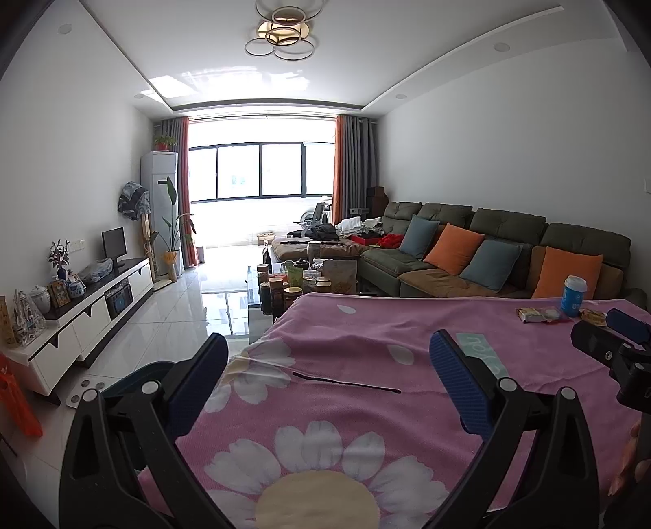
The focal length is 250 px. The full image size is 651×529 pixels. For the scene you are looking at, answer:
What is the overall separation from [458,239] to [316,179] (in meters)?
3.509

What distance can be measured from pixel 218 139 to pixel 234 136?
294mm

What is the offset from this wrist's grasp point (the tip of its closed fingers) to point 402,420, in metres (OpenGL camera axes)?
(0.063, -0.099, -0.045)

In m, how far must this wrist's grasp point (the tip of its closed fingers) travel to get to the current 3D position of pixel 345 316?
0.252

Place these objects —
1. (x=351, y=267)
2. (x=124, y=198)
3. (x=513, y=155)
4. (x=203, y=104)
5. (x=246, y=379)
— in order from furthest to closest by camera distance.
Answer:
1. (x=203, y=104)
2. (x=124, y=198)
3. (x=513, y=155)
4. (x=351, y=267)
5. (x=246, y=379)

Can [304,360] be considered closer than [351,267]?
Yes

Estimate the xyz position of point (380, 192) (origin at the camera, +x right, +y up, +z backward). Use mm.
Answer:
(719, 965, -3331)

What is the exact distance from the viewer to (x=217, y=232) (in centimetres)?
421.3

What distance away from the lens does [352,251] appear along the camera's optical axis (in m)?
2.356

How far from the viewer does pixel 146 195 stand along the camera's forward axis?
2193mm

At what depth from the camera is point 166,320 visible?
168.6 cm

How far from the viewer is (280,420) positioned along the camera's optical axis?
0.579 ft

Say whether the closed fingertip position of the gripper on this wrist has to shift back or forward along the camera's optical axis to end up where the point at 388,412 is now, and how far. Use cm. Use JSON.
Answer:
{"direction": "forward", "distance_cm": 5.6}

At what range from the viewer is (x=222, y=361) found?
95 mm

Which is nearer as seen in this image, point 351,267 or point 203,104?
point 351,267

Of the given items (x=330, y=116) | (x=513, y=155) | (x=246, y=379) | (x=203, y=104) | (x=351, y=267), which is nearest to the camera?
(x=246, y=379)

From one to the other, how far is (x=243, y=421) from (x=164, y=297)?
254.2 cm

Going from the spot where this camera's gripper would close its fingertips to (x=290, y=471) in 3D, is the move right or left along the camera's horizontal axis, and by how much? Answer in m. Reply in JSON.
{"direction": "left", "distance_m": 0.026}

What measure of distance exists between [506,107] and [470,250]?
1231 millimetres

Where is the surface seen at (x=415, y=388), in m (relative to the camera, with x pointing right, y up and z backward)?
(0.086, -0.124, -0.216)

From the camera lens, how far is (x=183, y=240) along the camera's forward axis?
292.8cm

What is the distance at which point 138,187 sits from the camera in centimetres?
211.7

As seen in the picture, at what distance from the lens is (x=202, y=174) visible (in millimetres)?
3966

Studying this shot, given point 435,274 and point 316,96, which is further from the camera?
point 316,96

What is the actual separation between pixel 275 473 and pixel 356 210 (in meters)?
3.407

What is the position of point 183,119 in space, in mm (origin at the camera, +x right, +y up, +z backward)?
(-2014, 1988, -2619)

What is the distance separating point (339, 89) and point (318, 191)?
7.579ft
